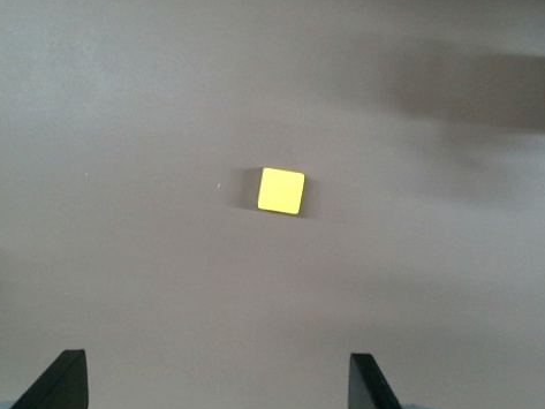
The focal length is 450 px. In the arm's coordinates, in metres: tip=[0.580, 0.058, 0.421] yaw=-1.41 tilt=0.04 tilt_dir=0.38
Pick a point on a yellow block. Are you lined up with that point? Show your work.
Yellow block: at (280, 189)
Spot straight below the gripper: (243, 222)
Offset right in the picture ~ 0.046 m
Offset up in the picture ~ 0.045 m
Picture right, in the arm's axes = (cos(yaw), sin(yaw)) = (cos(-1.41), sin(-1.41)) = (0.160, -0.987)
Picture up, in the arm's axes = (-sin(yaw), cos(yaw)) = (0.987, 0.160)
Move = offset right * picture right + offset up * picture up = 0.046 * (0.160, -0.987) + 0.045 * (0.987, 0.160) = (0.052, -0.038) m
New position = tip + move = (0.580, 0.058) + (0.052, -0.038) = (0.632, 0.020) m
Distance to move = sqrt(0.052**2 + (-0.038)**2) = 0.064 m
Lined up (within 0.02 m)? 0.064 >= 0.02, so no
